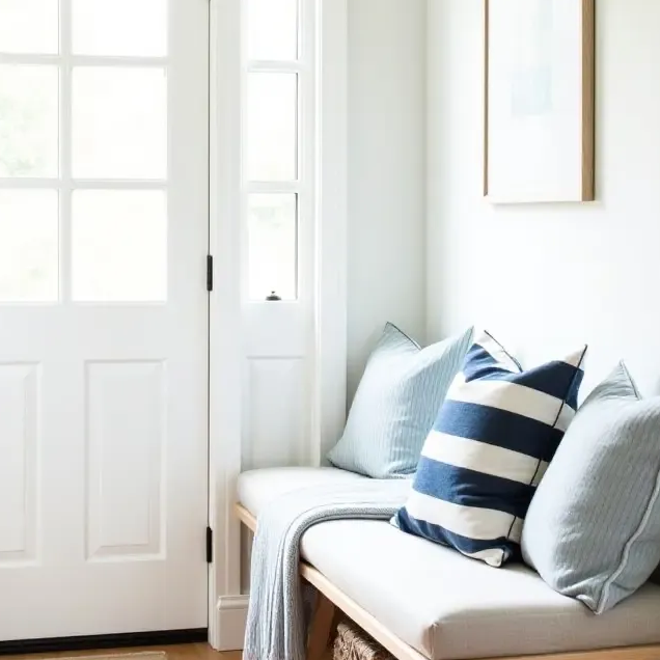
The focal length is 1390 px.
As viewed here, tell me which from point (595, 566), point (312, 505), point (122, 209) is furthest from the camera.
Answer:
point (122, 209)

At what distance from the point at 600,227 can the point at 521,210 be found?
42 cm

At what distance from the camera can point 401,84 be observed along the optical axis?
4.06 metres

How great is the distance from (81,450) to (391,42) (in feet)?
4.85

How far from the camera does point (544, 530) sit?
8.80 feet

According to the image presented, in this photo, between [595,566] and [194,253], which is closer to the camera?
[595,566]

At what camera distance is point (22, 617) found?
3.91 metres

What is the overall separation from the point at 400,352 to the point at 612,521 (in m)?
1.35

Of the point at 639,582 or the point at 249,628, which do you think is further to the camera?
the point at 249,628

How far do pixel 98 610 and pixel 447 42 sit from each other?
1886 millimetres

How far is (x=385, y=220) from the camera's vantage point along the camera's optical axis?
13.4 feet

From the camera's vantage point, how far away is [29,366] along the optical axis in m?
3.87

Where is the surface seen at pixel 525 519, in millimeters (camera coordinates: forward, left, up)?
(2801, -390, -377)

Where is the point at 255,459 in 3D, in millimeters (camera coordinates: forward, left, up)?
(4036, 214, -372)

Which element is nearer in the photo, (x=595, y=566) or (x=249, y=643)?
(x=595, y=566)

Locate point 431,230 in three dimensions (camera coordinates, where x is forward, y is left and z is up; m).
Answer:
(4.07, -0.30, 0.29)

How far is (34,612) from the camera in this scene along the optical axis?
3914 millimetres

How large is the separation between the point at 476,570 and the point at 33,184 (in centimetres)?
178

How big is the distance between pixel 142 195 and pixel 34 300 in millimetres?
420

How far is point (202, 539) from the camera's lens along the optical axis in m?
4.02

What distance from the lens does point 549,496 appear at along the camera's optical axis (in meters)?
2.69

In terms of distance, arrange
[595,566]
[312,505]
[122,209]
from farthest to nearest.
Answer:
1. [122,209]
2. [312,505]
3. [595,566]

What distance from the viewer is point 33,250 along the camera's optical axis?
12.6ft
